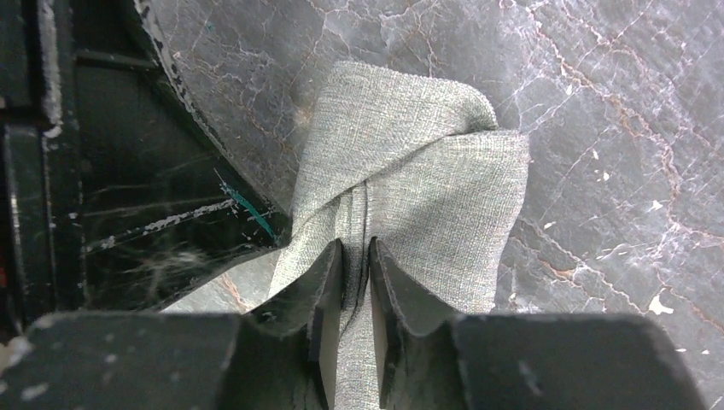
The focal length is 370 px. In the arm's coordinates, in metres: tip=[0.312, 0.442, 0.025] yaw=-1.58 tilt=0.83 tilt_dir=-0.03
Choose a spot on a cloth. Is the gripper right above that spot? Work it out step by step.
Cloth: pixel (353, 248)
Going straight down, the gripper lands at: (356, 247)
Offset right in the image ~ -0.001 m
Offset up in the image ~ 0.001 m
Image right, in the arm's axes = (cos(yaw), sin(yaw)) = (cos(-1.58), sin(-1.58)) = (-0.009, -1.000)
Image up, in the arm's axes = (-sin(yaw), cos(yaw)) = (1.000, -0.009)
Move = offset right * image right + offset up * image up = -0.001 * (-0.009, -1.000) + 0.001 * (1.000, -0.009) = (0.001, 0.001) m
Goal = tip + move = (0.312, 0.442) + (0.001, 0.001) = (0.313, 0.443) m
Length of the move = sqrt(0.001**2 + 0.001**2) = 0.001 m
Lined up (within 0.02 m)? 0.001 < 0.02, so yes
